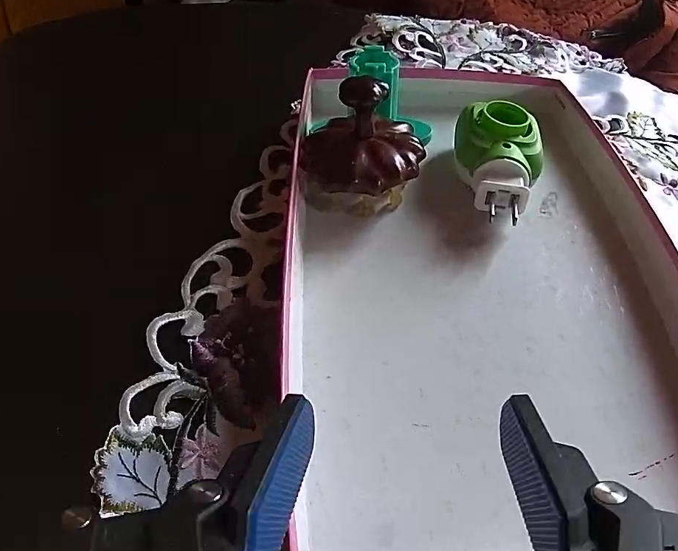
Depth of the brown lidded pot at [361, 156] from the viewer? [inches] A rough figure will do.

9in from the camera.

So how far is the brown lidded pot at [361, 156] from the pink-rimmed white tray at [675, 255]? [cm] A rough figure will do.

17cm

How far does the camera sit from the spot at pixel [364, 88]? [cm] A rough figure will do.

Maybe 20cm.

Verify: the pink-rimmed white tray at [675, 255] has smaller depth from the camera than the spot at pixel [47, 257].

yes

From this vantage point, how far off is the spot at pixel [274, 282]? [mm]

It's 217mm away.

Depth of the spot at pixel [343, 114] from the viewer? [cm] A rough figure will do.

About 30cm from the camera.

